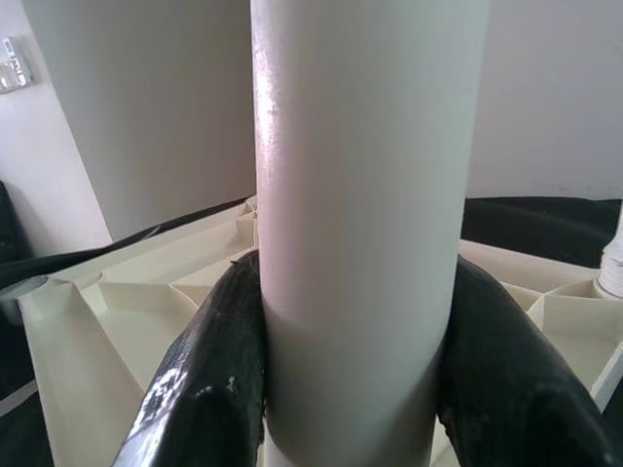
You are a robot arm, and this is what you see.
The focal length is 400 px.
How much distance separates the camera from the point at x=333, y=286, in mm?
around 61 mm
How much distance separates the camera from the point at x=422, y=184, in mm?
around 59 mm
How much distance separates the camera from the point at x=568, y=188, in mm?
around 444 mm
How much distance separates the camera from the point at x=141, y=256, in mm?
around 435 mm
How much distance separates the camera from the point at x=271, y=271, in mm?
around 67 mm
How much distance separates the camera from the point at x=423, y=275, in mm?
around 61 mm
